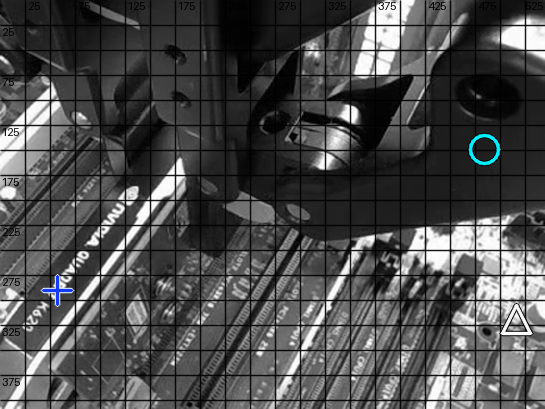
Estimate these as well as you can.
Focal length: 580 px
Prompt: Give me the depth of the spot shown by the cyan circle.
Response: I'd estimate 76 millimetres.

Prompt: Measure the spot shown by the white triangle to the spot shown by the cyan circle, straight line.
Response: Approximately 128 millimetres.

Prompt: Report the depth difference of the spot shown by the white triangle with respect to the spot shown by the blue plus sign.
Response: Around 66 millimetres deeper.

